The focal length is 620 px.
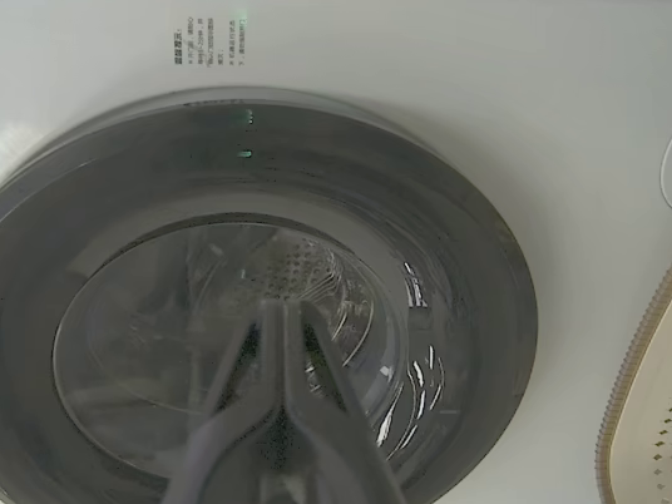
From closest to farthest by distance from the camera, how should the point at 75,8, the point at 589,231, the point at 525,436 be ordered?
the point at 75,8
the point at 589,231
the point at 525,436

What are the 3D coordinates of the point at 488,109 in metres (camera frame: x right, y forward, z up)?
(0.105, 0.452, 0.100)

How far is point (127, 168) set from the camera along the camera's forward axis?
368 mm

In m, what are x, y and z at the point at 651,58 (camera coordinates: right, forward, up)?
(0.218, 0.460, 0.136)

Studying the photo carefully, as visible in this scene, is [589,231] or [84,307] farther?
[589,231]

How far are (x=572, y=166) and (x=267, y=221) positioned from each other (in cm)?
23.4

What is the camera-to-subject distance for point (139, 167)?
1.218 feet

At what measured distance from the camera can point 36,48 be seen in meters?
0.372

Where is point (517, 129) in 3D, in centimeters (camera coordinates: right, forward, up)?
(12.8, 46.4, 8.8)

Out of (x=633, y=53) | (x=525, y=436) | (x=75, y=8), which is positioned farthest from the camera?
(x=525, y=436)

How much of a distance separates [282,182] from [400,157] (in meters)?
0.077

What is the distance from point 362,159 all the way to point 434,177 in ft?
0.163

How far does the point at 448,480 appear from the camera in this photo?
0.586 metres

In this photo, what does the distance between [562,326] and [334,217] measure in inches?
9.85

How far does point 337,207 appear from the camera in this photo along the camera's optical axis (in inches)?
16.94

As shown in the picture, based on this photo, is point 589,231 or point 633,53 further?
point 589,231

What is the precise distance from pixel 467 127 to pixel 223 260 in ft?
0.703

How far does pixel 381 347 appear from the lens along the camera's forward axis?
569mm

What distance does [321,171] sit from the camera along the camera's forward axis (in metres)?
0.404

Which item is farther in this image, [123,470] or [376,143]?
[123,470]

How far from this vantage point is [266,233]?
49.5 centimetres

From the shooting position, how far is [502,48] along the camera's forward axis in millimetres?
433

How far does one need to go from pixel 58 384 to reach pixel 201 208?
209 mm
